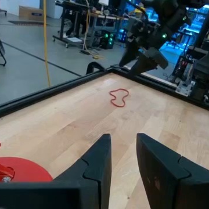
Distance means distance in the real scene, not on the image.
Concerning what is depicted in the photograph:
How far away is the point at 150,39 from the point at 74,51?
3.958 meters

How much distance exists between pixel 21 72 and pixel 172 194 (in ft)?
9.376

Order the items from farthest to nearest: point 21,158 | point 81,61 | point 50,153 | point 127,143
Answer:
1. point 81,61
2. point 127,143
3. point 50,153
4. point 21,158

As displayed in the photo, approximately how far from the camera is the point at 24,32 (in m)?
4.560

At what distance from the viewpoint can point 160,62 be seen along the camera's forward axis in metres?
0.438

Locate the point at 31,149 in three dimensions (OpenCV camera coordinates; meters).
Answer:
(-0.131, 0.080, 0.334)

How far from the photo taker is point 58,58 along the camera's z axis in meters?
3.585

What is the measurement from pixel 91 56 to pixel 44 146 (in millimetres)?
4047

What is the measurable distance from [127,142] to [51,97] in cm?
24.0

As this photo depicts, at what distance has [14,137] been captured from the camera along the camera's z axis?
0.351m

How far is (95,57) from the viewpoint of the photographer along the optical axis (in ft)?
13.797

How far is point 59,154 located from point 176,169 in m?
0.302

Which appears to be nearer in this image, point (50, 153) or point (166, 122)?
point (50, 153)

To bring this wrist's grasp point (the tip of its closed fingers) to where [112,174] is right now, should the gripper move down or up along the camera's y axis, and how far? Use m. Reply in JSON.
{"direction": "down", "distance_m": 0.102}

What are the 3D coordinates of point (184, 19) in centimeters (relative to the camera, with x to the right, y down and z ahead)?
(19.5, -20.8, 45.8)

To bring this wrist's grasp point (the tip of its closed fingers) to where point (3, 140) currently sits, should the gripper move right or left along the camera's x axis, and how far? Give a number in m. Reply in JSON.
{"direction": "left", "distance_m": 0.192}

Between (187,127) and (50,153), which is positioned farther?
(187,127)

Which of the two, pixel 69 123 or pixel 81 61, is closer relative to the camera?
pixel 69 123

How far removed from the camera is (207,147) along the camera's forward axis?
47.2cm

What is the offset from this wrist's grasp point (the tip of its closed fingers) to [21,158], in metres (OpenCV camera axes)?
(-0.148, 0.069, 0.202)

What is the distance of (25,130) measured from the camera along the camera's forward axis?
0.372 meters

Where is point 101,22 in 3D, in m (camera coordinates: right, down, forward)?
(-0.066, -2.076, 4.763)

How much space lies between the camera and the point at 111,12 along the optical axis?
4757 millimetres

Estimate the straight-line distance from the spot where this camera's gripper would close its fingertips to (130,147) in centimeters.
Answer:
30.3

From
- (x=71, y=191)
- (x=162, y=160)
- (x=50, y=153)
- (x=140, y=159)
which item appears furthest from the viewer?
(x=50, y=153)

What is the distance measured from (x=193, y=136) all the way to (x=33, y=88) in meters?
2.128

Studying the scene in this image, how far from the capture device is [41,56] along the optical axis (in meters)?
3.378
